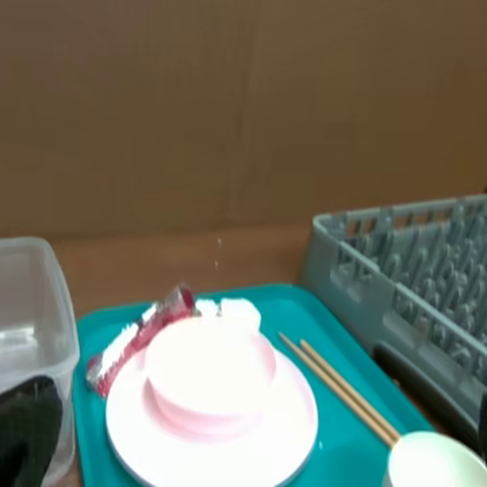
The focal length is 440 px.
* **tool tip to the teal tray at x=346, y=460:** 34.1 centimeters
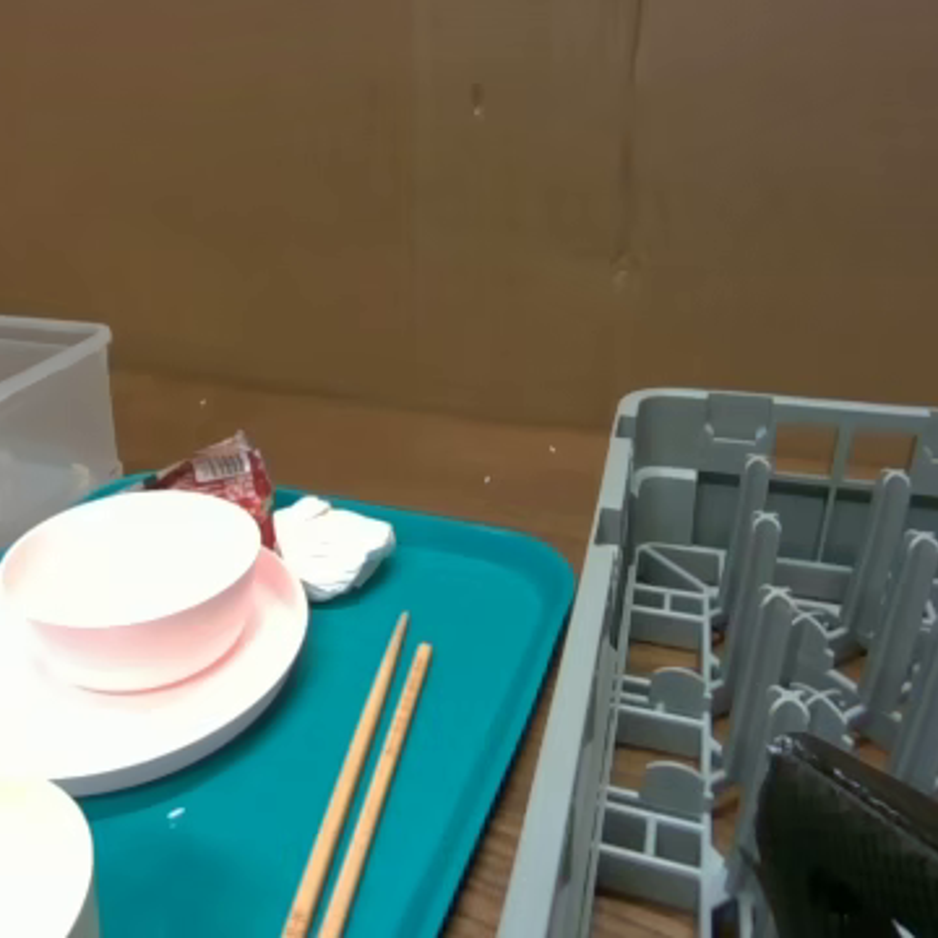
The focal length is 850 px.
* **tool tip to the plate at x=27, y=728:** 30.8 centimeters
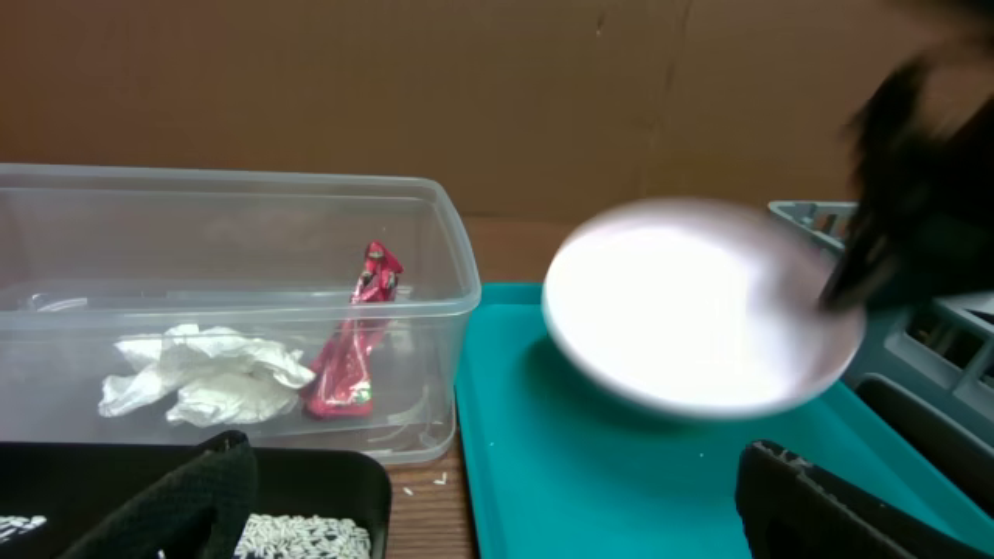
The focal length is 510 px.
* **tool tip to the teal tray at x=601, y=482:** 23.1 centimeters
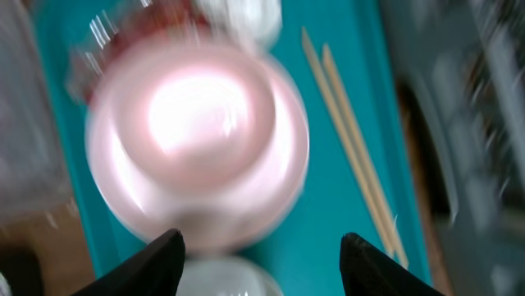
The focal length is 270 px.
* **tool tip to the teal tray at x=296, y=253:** 18.5 centimeters
